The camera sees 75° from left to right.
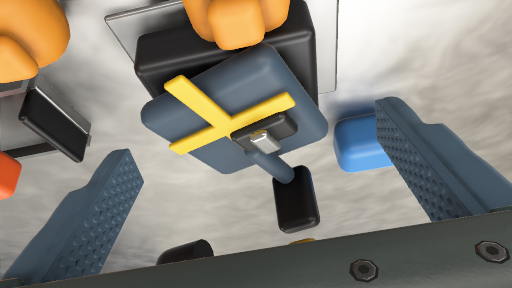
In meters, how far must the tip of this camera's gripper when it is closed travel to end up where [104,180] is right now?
0.063

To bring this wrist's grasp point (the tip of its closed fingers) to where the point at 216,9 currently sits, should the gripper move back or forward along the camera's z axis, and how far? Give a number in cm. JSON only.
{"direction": "forward", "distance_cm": 3.7}

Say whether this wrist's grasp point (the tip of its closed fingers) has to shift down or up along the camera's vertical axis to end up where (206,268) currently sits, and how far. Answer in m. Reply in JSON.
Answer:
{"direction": "down", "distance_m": 0.024}

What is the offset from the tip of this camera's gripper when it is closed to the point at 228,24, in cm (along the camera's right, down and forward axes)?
(-1.4, -6.9, 4.1)

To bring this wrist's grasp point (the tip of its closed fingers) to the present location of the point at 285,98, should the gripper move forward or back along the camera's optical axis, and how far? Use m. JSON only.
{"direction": "forward", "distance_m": 0.078}

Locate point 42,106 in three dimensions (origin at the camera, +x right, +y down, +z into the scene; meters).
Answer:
(-0.188, -0.033, 0.294)

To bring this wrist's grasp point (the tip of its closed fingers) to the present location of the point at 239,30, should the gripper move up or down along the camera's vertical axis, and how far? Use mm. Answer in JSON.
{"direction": "up", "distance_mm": 67}

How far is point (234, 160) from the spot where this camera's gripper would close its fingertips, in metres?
0.156

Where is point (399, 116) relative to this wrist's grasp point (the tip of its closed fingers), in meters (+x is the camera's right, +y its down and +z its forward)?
(0.056, -0.010, -0.027)

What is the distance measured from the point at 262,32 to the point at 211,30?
31mm

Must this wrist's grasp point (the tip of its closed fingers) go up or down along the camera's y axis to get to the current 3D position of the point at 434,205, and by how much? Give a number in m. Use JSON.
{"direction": "down", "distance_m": 0.019}

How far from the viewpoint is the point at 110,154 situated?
0.490ft

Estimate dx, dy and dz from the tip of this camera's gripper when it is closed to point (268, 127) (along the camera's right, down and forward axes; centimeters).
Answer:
(1.1, -1.2, 9.5)

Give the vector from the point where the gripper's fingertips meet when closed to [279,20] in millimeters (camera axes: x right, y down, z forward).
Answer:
(17, -81, 68)

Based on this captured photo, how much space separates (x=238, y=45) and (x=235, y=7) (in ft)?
0.083

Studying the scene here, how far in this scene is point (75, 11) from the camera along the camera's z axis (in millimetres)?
251

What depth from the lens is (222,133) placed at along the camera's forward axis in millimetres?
258

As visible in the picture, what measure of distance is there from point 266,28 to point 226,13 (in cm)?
4.1

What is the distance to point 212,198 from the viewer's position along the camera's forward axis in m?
0.561

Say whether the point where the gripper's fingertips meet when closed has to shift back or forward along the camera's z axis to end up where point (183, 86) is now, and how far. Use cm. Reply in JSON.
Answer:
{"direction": "forward", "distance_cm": 5.8}
